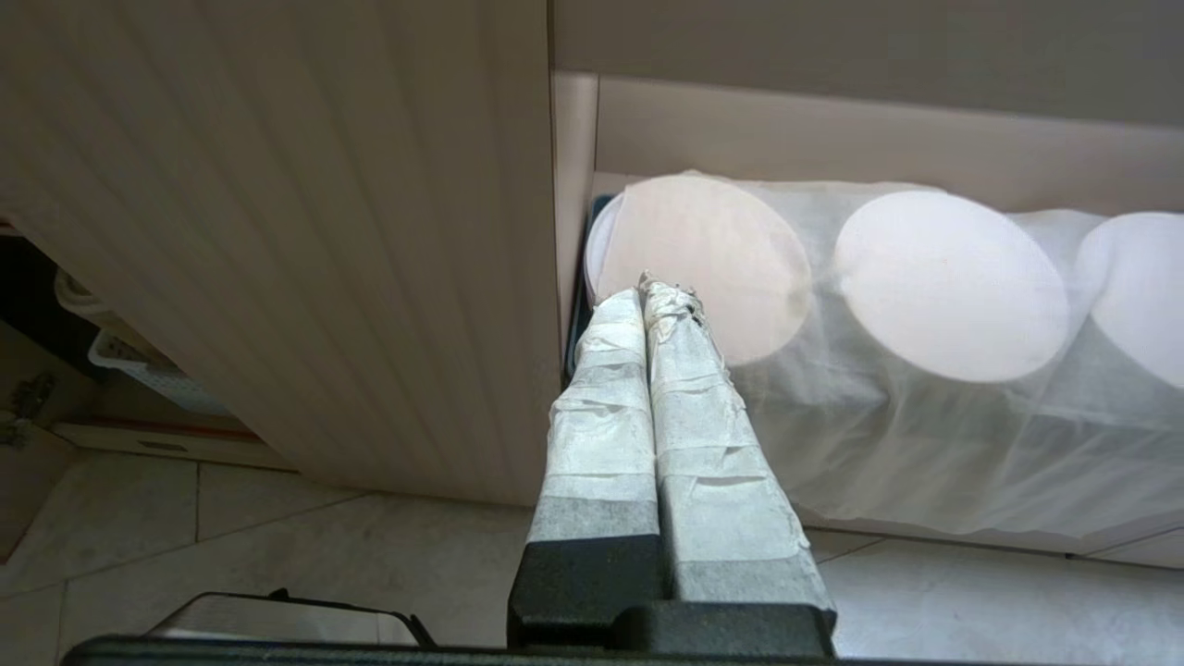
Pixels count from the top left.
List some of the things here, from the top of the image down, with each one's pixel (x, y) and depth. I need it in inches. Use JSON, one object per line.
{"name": "beige cabinet door", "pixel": [335, 218], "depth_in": 14.8}
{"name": "white round disc", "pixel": [1135, 262], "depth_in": 24.8}
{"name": "white round disc", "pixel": [749, 270], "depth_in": 24.6}
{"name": "white round disc", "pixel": [953, 288], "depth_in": 23.9}
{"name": "white plastic basket", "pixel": [107, 350], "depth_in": 31.4}
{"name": "beige cabinet door", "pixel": [33, 460], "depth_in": 34.6}

